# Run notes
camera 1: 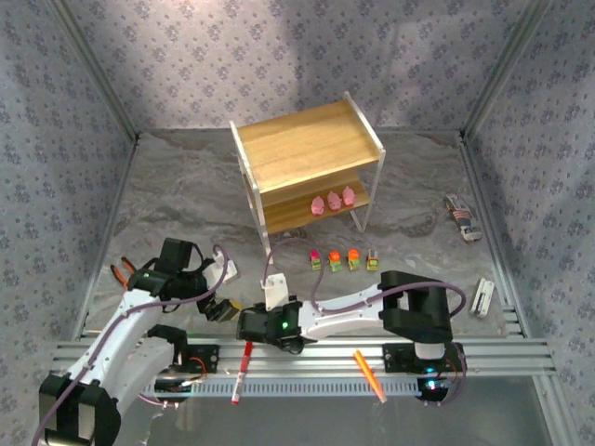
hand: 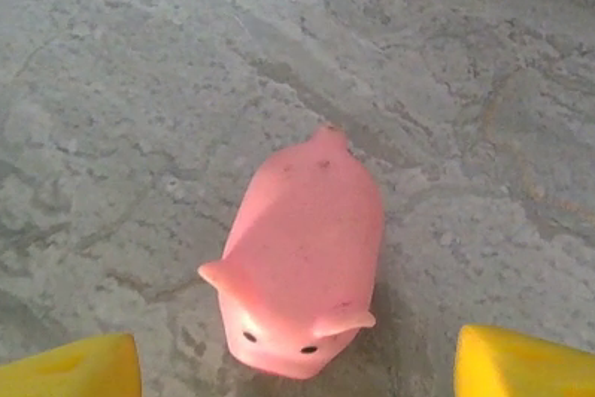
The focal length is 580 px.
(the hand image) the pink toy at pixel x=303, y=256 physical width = 0.040 metres
